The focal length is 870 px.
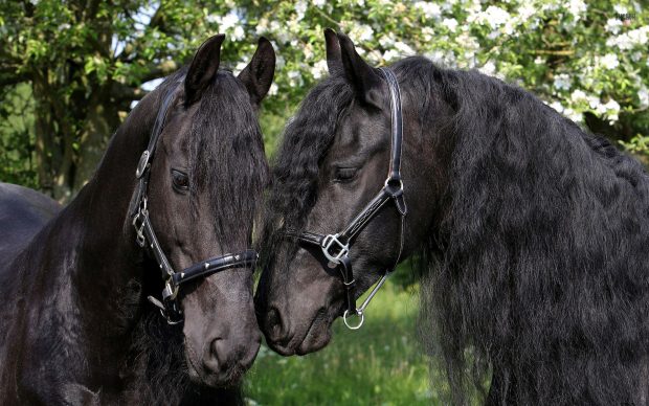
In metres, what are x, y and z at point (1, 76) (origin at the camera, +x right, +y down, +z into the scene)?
(-2.82, -1.10, 7.61)

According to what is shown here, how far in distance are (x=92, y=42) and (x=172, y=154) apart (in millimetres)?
3956

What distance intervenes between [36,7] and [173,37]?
102cm

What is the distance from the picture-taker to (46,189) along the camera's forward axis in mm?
7840

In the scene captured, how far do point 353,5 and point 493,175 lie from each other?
281 centimetres

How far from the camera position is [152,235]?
2811 mm

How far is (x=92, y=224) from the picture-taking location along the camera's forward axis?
10.3 feet

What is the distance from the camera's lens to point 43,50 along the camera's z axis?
19.1 feet

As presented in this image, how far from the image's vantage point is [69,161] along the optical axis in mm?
7660

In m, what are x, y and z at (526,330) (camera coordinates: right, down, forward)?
(0.68, 0.43, 2.94)

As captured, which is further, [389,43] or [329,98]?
[389,43]

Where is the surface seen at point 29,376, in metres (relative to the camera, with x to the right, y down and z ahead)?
(-1.05, 0.62, 3.11)

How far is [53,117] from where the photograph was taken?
7.95 m

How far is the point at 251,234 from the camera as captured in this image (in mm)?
2820

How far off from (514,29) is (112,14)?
9.31 feet

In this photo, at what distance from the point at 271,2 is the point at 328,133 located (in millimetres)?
3121

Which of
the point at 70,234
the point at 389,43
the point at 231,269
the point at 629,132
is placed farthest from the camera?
the point at 629,132

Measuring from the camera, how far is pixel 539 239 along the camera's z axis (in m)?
2.95

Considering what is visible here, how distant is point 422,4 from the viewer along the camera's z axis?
5.43 meters

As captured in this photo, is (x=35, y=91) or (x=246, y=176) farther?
(x=35, y=91)

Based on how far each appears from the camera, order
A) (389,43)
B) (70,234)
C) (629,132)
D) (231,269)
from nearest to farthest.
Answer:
(231,269)
(70,234)
(389,43)
(629,132)

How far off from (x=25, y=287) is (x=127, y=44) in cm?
389
